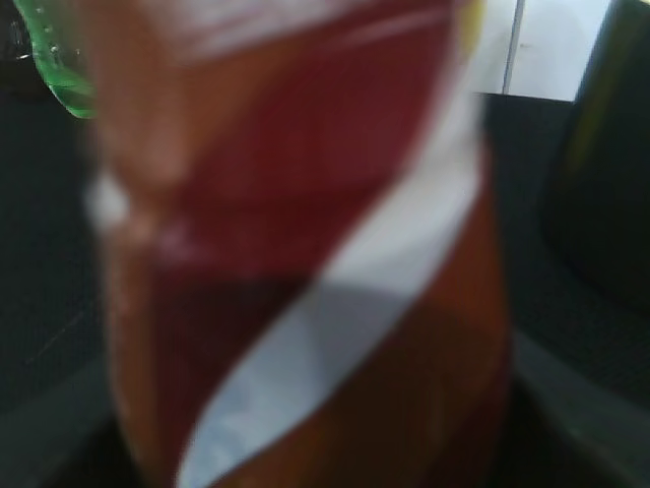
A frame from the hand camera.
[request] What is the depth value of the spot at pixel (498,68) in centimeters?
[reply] about 29.0 centimeters
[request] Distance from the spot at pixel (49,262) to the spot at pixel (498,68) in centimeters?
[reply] about 26.1 centimeters
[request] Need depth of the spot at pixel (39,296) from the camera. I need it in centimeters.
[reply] about 22.6 centimeters
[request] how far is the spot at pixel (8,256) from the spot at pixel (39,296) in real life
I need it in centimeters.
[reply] about 3.7 centimeters
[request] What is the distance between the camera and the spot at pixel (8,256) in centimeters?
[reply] about 24.7 centimeters
